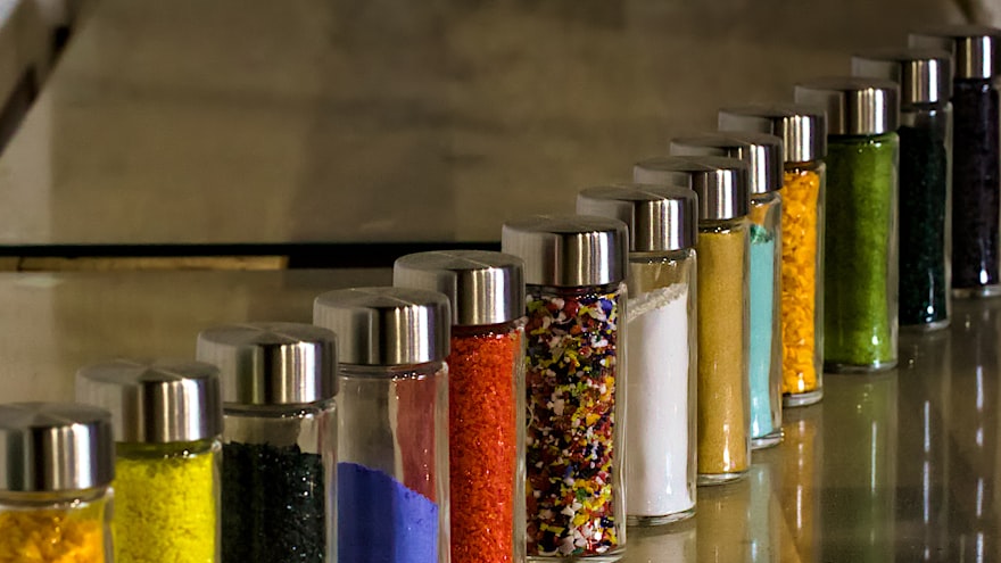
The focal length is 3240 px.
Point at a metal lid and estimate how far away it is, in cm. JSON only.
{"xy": [42, 445], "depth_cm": 85.2}
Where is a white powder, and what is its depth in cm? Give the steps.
Position in the image: (659, 403)
Endpoints: (656, 514), (659, 289)
Apparent span = √((659 − 656)² + (514 − 289)²) = 225 px
Actual span ≈ 7.8 cm
Depth = focal length × actual span ÷ apparent span = 3240 × 7.8 ÷ 225 = 112.3 cm
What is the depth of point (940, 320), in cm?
147.5
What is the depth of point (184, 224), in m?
1.577
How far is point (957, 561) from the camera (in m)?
1.124
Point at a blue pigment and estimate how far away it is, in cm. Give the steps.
Position in the image: (760, 329)
Endpoints: (758, 224), (762, 436)
Apparent span = √((762 − 758)² + (436 − 224)²) = 212 px
Actual span ≈ 8.0 cm
Depth = focal length × actual span ÷ apparent span = 3240 × 8.0 ÷ 212 = 122.3 cm
